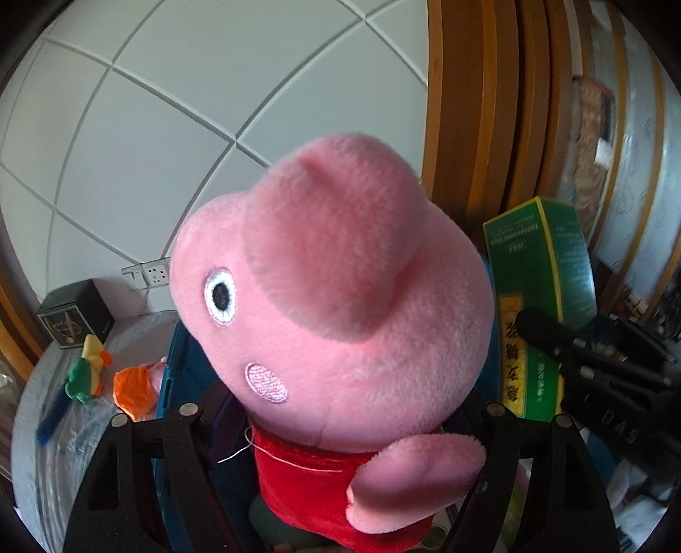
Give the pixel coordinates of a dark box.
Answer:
[74, 314]

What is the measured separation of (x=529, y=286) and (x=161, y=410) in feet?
0.896

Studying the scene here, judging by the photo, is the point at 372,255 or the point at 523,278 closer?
the point at 372,255

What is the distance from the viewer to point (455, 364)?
0.202 ft

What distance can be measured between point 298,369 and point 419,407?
3.3cm

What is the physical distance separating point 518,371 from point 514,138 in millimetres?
658

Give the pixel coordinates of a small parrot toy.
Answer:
[87, 374]

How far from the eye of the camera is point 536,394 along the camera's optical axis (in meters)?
0.111

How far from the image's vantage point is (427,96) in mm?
491

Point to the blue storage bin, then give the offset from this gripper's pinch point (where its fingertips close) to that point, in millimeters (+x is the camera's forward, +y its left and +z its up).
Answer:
(178, 365), offset (70, 148, -37)

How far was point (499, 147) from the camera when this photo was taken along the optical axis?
455 mm

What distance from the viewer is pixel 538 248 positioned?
4.44 inches

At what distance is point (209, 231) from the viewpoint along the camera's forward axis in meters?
0.065

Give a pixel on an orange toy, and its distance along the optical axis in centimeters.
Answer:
[136,387], 39.1 centimeters

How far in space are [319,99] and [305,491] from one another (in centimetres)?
62.2

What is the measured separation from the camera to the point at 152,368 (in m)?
0.439

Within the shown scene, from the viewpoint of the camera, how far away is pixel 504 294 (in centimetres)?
13.8

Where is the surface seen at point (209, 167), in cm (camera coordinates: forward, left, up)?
(49.2, 29.3, 27.0)

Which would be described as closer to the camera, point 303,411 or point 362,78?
point 303,411

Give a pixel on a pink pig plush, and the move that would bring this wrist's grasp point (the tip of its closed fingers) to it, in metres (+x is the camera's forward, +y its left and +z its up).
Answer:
(340,306), offset (-0.078, 0.000, 0.031)

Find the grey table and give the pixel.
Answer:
(32, 461)

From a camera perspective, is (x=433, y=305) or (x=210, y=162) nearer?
(x=433, y=305)

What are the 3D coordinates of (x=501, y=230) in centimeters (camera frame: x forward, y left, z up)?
(13.7, -10.0, 3.5)
